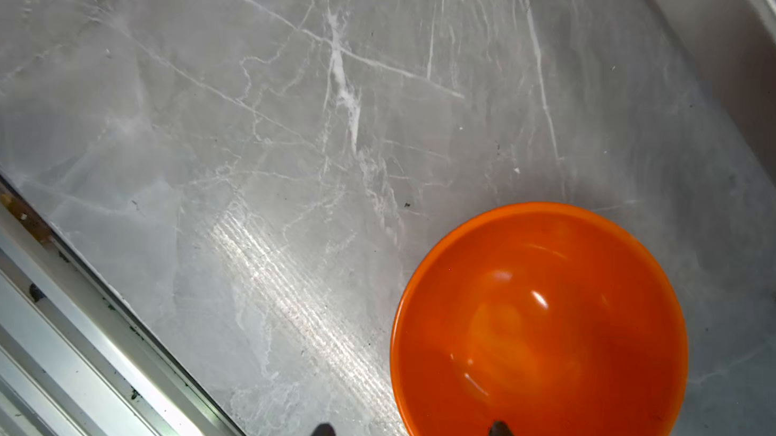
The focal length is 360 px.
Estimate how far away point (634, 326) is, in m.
0.149
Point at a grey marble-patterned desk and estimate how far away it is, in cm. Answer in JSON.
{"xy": [244, 93], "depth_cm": 19.2}
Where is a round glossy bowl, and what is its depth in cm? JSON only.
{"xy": [540, 347], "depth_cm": 18.5}
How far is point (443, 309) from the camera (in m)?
0.175
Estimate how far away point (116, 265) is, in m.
0.196
